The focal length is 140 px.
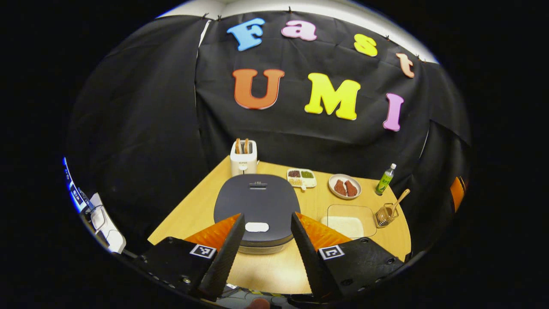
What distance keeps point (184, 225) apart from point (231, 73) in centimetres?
96.2

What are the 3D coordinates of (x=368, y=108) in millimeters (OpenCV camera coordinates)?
(584, -334, 649)

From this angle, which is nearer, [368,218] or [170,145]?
[368,218]

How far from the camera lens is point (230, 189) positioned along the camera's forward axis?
0.335 metres

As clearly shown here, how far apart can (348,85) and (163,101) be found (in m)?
1.085

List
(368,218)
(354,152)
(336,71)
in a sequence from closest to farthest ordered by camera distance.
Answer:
(368,218) → (336,71) → (354,152)

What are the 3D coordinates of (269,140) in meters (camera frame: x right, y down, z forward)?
(-0.027, -0.114, 0.855)

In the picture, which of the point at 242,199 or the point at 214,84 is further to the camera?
the point at 214,84

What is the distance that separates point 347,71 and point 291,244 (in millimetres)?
983

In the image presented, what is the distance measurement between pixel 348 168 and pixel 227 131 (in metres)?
0.884

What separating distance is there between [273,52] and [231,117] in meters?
0.554

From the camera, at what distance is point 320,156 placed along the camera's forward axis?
850 mm

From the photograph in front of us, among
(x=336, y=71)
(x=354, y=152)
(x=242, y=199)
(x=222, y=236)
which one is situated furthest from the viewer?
(x=354, y=152)

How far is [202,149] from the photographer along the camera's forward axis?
942 mm

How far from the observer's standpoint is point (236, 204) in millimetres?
285

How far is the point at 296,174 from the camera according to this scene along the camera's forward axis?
2.353 ft

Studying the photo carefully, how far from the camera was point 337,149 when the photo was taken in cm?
80.6

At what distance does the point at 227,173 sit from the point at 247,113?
433 millimetres

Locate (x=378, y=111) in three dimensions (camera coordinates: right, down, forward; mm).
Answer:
(657, -321, 626)

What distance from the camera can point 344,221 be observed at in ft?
1.317

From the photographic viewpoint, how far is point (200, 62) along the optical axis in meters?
0.619

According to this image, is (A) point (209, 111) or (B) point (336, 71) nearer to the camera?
(B) point (336, 71)

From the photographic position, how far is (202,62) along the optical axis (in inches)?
24.58
